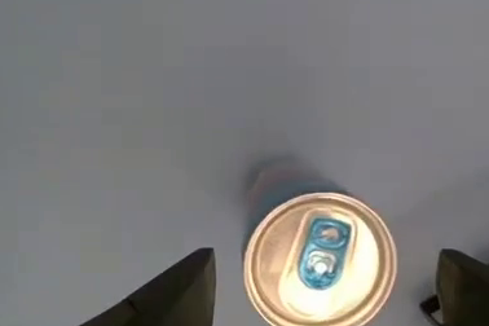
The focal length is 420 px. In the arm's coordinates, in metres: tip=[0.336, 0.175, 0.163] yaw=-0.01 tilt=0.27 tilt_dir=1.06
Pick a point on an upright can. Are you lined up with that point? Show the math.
Upright can: at (318, 267)
Where the gripper would land: (310, 242)
Gap right in the image ≈ 0.002 m
Gap up in the image ≈ -0.009 m
Image right, in the arm's axes = (cos(yaw), sin(yaw)) = (cos(-0.01), sin(-0.01)) = (1.000, -0.010)
Image up, in the arm's axes = (-sin(yaw), cos(yaw)) = (0.010, 1.000)
Move = gap right * image right + gap up * image up = 0.002 * (1.000, -0.010) + (-0.009) * (0.010, 1.000) = (0.002, -0.009) m
New position = tip + move = (0.336, 0.175) + (0.002, -0.009) = (0.338, 0.166) m
Length of the move = sqrt(0.002^2 + (-0.009)^2) = 0.009 m
Lined up (within 0.02 m)? 0.009 < 0.02, so yes
